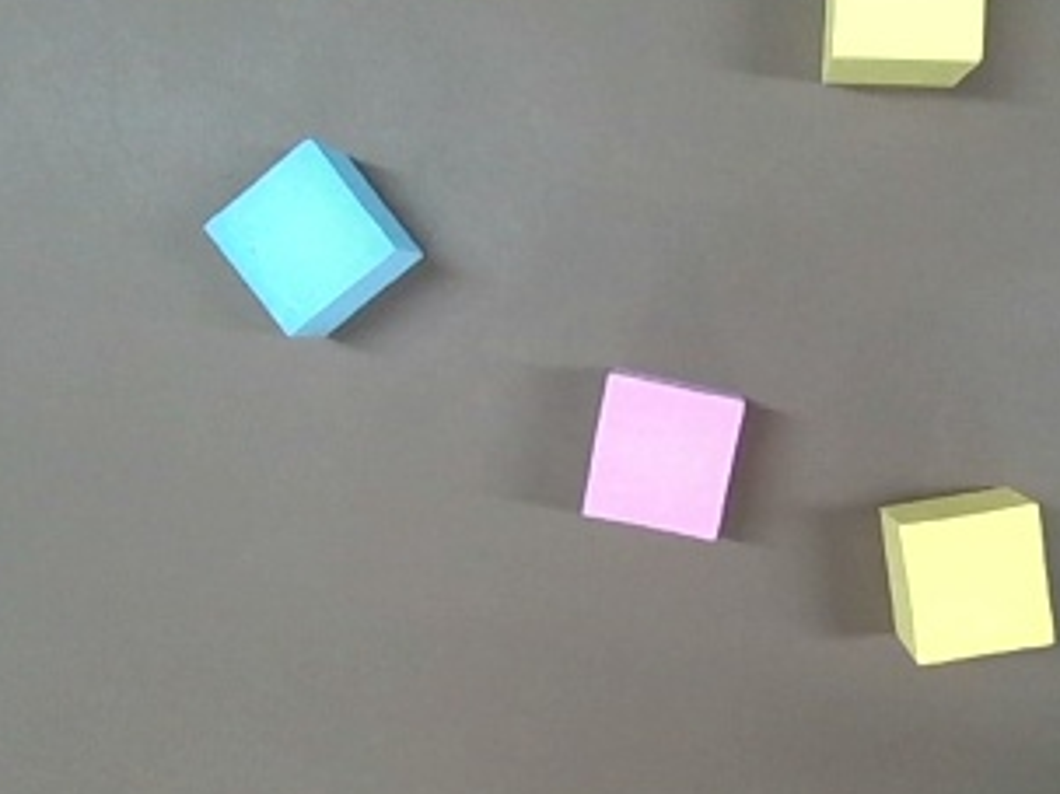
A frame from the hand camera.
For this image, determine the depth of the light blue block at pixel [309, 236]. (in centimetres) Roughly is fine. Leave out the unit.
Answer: 57
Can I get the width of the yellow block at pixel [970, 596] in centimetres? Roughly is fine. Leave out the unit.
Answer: 7
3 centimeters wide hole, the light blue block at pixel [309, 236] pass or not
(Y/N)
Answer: N.
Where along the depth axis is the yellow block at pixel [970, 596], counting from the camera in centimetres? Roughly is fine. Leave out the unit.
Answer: 58
